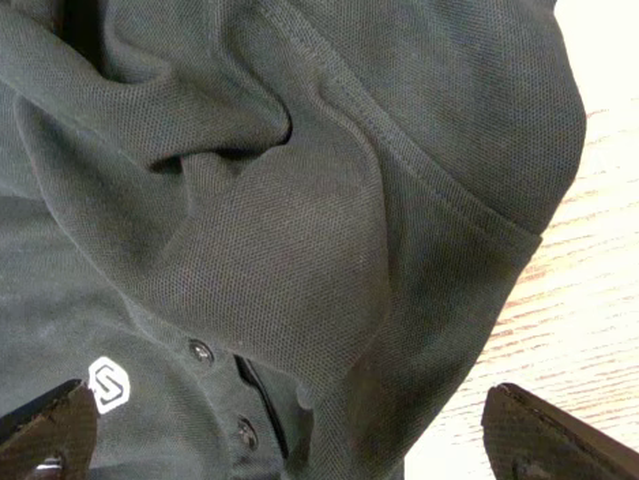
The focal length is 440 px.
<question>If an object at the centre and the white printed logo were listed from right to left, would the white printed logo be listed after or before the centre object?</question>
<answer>after</answer>
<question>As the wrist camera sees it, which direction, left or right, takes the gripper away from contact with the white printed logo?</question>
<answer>right</answer>
